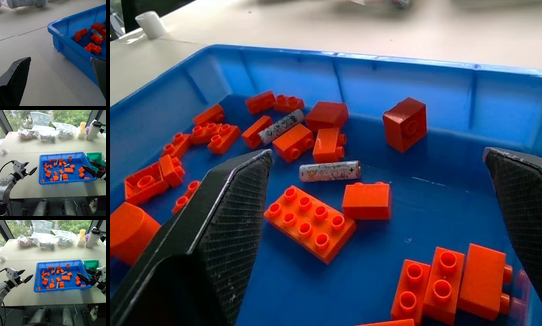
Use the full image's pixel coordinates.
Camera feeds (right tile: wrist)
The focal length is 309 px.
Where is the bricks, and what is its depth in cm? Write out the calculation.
Position in the image: (311, 223)
Edges: (295, 241), (323, 202)
Size in pixels = √((323 - 295)² + (241 - 202)²) = 48 px
Real size ≈ 2.9 cm
Depth = focal length · real size / size in pixels = 309 · 2.9 / 48 = 18.7 cm
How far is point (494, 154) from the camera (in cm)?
9.5
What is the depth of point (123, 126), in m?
0.282
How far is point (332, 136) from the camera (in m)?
0.253
